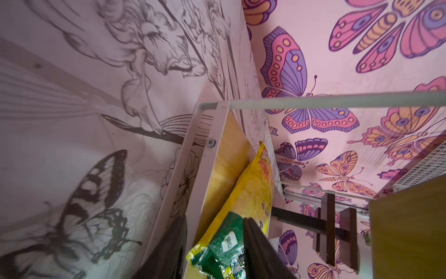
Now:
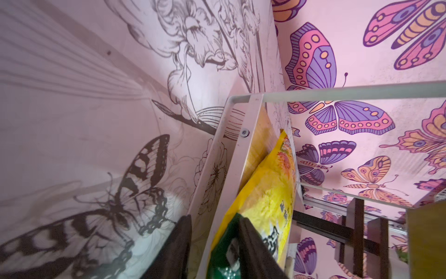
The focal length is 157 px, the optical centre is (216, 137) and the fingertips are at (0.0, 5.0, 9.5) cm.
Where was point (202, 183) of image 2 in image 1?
[169, 196]
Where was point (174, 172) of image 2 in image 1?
[135, 189]
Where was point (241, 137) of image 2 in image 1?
[207, 147]
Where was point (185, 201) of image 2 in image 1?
[151, 217]
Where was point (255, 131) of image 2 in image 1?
[222, 141]
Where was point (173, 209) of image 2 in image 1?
[136, 228]
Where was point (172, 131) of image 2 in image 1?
[129, 145]
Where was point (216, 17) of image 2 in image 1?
[179, 21]
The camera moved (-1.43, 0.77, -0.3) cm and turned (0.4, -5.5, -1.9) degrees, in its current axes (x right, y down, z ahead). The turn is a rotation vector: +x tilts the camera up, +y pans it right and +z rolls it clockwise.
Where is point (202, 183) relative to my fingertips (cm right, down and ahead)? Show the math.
In image 1: (169, 196)
Lens distortion: small
Without the rotation = (169, 196) rotated by (-0.4, 5.5, 1.9) degrees = (183, 195)
Disparity in x = 183 - 202 = -19 px
Pixels from centre = 183 - 216 = -33 px
Depth = (focal length × move right - pixels from centre × move ahead) / disparity = (157 × (-1.43) - (-33) × (-0.3)) / (-19) = (-224.51 - 9.9) / (-19) = -234.41 / (-19) = 12.3 cm
Right of the camera ≈ -1.1 cm
Down from the camera ≈ 3.4 cm
Offset = (right, down, depth) - fingertips = (-1.1, 3.4, 12.3) - (0.0, 5.0, 9.5) = (-1.1, -1.6, 2.8) cm
Between the fingers? no
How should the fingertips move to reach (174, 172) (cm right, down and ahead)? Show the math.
In image 1: (135, 189)
Lens distortion: small
Without the rotation = (135, 189) rotated by (-0.4, 5.5, 1.9) degrees = (151, 186)
Disparity in x = 151 - 174 = -23 px
Pixels from centre = 151 - 216 = -65 px
Depth = (focal length × move right - pixels from centre × move ahead) / disparity = (157 × (-1.43) - (-65) × (-0.3)) / (-23) = (-224.51 - 19.5) / (-23) = -244.01 / (-23) = 10.6 cm
Right of the camera ≈ -2.8 cm
Down from the camera ≈ 2.2 cm
Offset = (right, down, depth) - fingertips = (-2.8, 2.2, 10.6) - (0.0, 5.0, 9.5) = (-2.8, -2.8, 1.1) cm
Between the fingers? no
